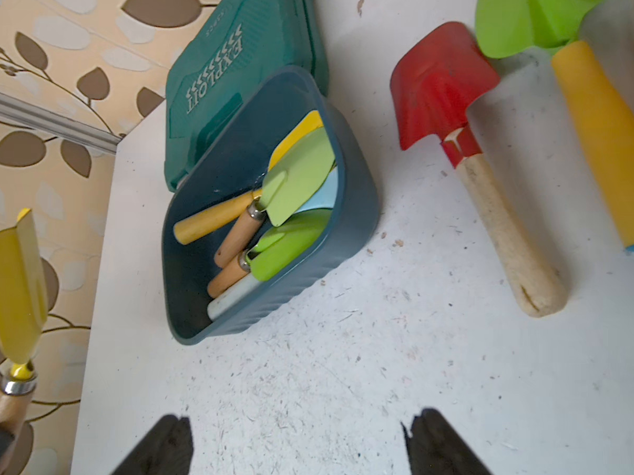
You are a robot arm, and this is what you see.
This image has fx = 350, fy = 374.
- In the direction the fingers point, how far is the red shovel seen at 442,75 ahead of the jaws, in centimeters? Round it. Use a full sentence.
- The approach-axis offset between the TCP and the red shovel seen at 442,75 is 19 cm.
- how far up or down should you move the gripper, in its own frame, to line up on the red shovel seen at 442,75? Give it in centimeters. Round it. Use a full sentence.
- In the end effector's frame, the vertical correction needed to align with the red shovel seen at 442,75 is 7 cm up.
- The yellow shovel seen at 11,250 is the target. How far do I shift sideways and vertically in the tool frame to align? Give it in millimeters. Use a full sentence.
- Aligning the claw with the yellow shovel seen at 11,250 in the gripper frame takes 191 mm to the left and 28 mm down.
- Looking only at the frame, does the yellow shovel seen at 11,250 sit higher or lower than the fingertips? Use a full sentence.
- In the frame, the yellow shovel seen at 11,250 appears higher than the fingertips.
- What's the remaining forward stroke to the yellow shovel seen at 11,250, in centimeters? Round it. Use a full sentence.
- In the pointing direction, the distance still to close between the jaws and the yellow shovel seen at 11,250 is 14 cm.
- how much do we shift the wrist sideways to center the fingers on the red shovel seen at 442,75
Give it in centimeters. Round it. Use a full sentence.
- Compared with the fingertips, the red shovel seen at 442,75 sits off to the side by 10 cm to the right.
